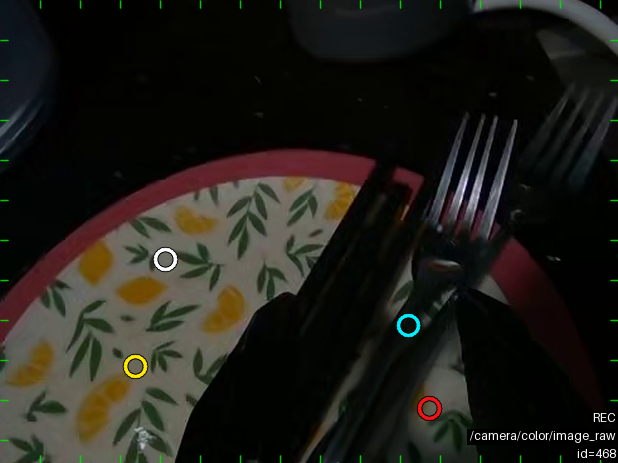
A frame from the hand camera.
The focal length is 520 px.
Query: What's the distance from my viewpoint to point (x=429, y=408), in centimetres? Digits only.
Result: 15.9
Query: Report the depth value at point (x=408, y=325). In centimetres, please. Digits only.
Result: 17.3
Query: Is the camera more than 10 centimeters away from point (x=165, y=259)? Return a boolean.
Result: True
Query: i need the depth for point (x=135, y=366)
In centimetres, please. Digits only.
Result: 18.9
